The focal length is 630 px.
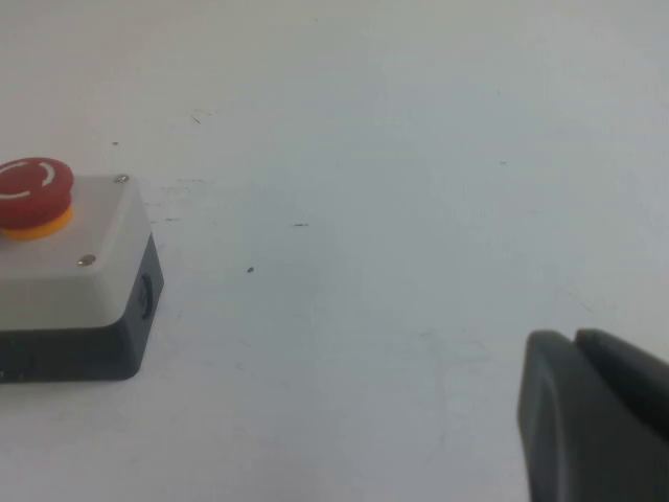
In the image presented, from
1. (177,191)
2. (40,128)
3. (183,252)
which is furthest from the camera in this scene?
(40,128)

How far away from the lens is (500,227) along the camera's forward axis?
35.8cm

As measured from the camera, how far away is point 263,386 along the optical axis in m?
0.276

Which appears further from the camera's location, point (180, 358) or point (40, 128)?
point (40, 128)

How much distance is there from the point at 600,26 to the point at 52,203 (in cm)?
52.1

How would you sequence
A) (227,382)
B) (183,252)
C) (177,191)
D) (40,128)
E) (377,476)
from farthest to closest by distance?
(40,128) > (177,191) > (183,252) > (227,382) > (377,476)

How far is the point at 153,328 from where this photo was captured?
305 mm

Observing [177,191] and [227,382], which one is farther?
[177,191]

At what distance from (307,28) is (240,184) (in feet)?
0.876

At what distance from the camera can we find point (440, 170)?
0.406 m

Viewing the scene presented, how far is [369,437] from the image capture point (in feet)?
0.833

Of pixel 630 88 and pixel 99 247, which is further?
pixel 630 88

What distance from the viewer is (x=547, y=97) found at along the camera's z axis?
18.79 inches

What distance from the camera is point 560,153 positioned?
417mm

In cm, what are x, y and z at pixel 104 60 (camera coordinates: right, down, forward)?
(-19.5, -17.4, 55.9)

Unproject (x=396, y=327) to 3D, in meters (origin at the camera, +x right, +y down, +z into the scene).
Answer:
(0.034, 0.033, 0.300)

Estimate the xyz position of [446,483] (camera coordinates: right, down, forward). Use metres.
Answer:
(0.045, 0.084, 0.238)

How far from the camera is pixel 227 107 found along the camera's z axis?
1.589 ft

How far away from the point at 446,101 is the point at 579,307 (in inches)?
8.88

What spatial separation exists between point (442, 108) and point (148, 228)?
10.16 inches

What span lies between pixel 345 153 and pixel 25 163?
216mm

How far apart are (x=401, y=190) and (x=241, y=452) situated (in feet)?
0.652

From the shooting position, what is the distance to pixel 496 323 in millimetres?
300
